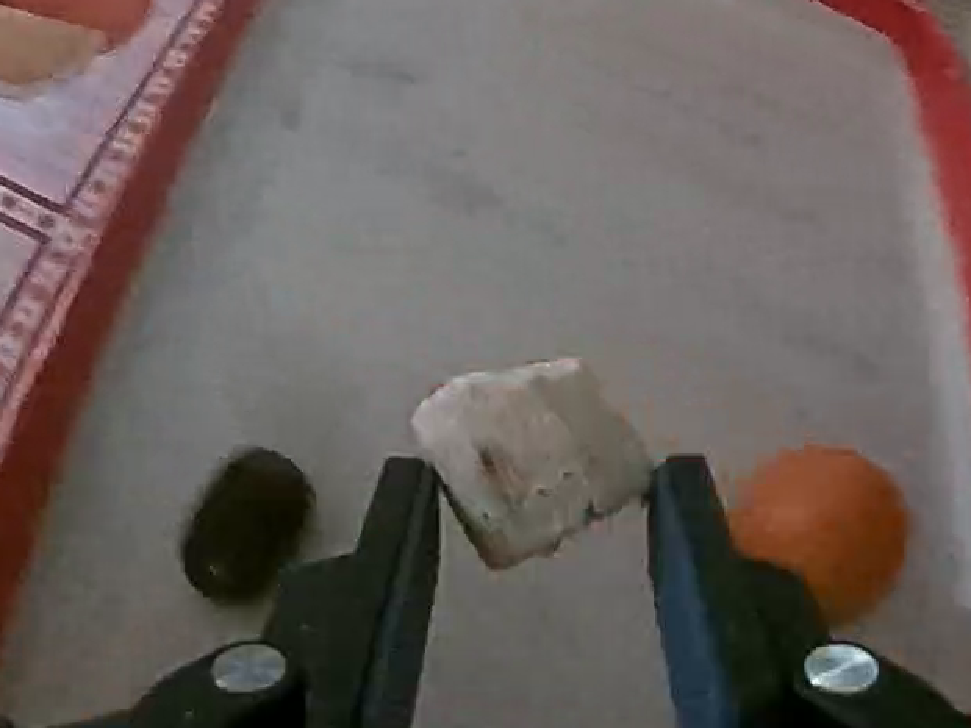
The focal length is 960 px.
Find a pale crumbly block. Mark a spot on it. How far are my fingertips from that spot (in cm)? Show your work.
Where the fingertips would meet: at (536, 487), depth ~ 13.1 cm
Pale crumbly block: at (532, 453), depth ~ 11.3 cm
Forward = object depth - fingertip depth = 11.3 - 13.1 = -1.8 cm
Right of the fingertips ~ 0.0 cm
Down from the fingertips ~ -0.9 cm
Total distance = sqrt(forward**2 + right**2 + down**2) = sqrt((-1.8)**2 + 0.0**2 + (-0.9)**2) = 2.0 cm
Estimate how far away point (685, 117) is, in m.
0.262
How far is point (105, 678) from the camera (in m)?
0.133
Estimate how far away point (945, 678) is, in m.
0.184
